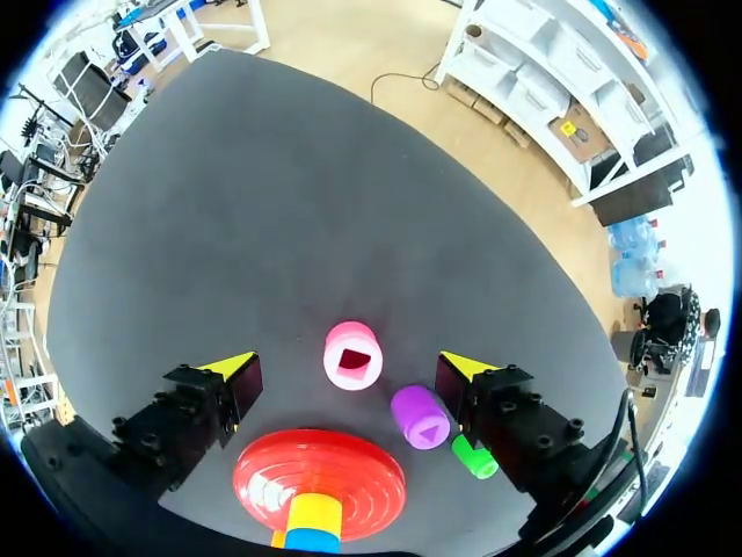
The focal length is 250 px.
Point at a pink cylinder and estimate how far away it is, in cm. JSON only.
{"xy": [354, 360], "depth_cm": 13.8}
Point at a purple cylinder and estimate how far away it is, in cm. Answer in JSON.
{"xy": [423, 424], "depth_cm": 13.1}
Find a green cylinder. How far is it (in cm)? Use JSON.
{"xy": [480, 463], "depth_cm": 13.6}
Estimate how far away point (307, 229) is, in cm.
19.3
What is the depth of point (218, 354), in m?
0.179
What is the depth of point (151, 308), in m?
0.178
